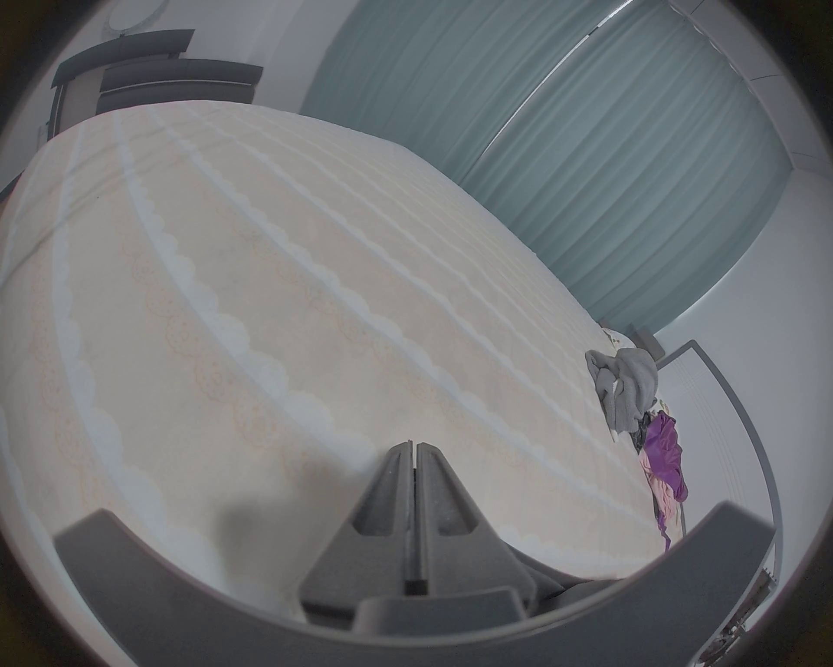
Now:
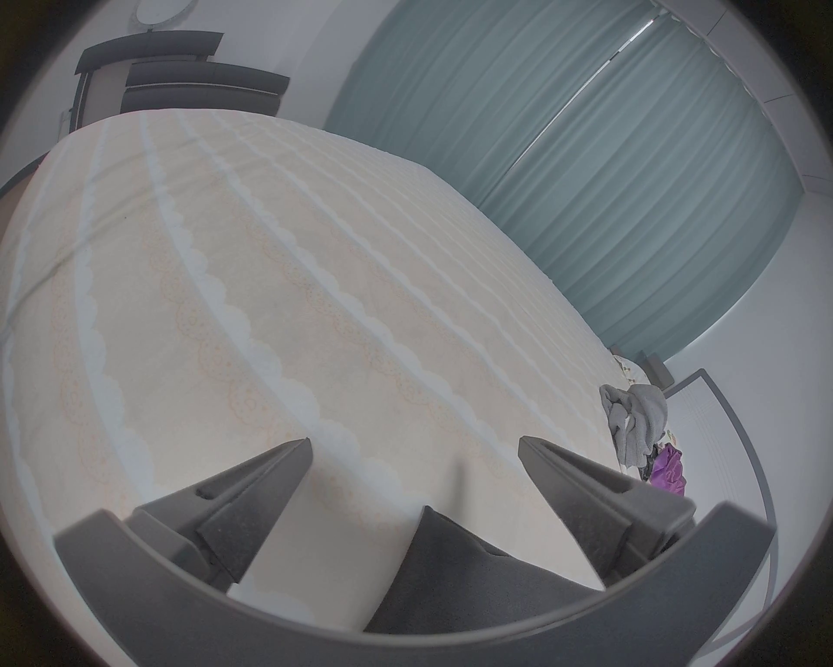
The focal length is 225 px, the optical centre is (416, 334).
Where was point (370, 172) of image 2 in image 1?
[338, 146]
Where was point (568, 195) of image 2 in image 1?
[550, 168]
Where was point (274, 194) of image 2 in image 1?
[234, 166]
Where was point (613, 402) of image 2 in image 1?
[600, 368]
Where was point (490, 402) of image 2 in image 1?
[451, 350]
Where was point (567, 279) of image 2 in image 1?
[552, 252]
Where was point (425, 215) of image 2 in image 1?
[394, 183]
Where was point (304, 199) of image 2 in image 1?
[263, 169]
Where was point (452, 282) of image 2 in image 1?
[415, 240]
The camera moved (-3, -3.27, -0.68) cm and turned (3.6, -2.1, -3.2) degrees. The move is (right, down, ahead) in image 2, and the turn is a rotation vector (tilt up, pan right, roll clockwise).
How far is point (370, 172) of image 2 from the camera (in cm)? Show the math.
Same point in image 1: (338, 146)
Lens distortion: too large to triangulate
Depth ≈ 40.7 cm
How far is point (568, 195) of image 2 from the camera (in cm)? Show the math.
Same point in image 1: (550, 168)
Lens distortion: too large to triangulate
Depth ≈ 103.0 cm
